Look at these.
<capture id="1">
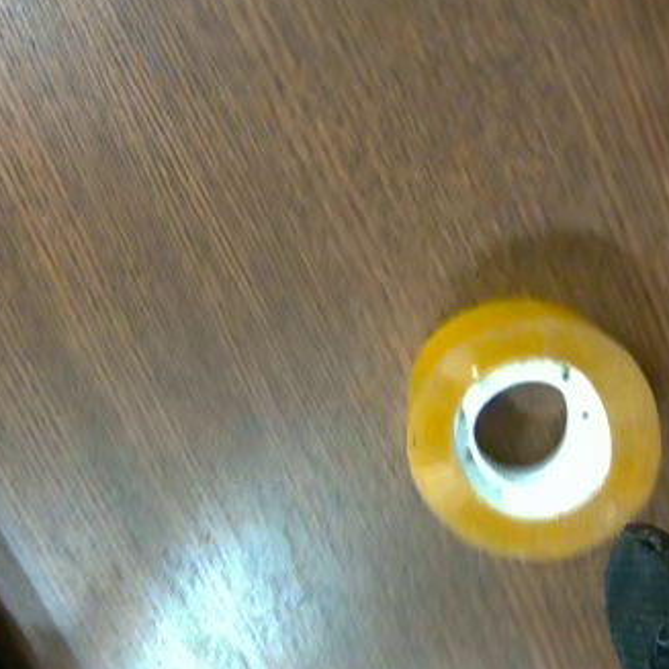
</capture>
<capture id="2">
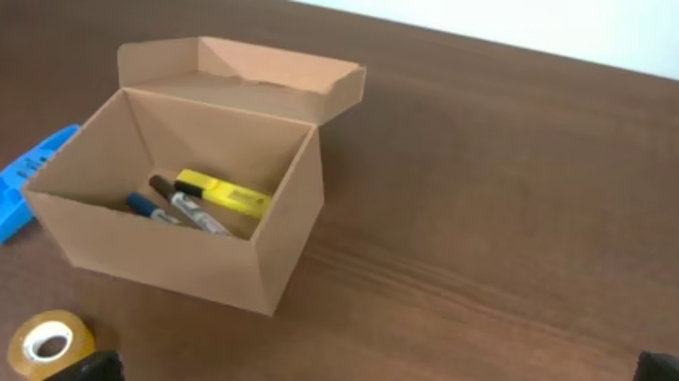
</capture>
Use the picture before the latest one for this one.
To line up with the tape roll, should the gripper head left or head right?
right

